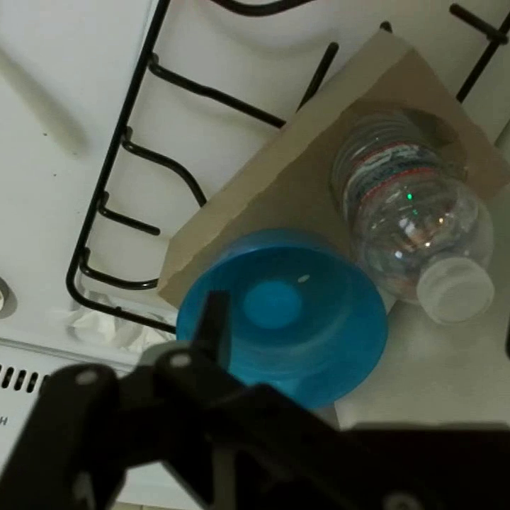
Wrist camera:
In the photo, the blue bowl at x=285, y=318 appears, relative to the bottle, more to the left.
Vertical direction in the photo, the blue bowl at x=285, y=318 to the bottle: up.
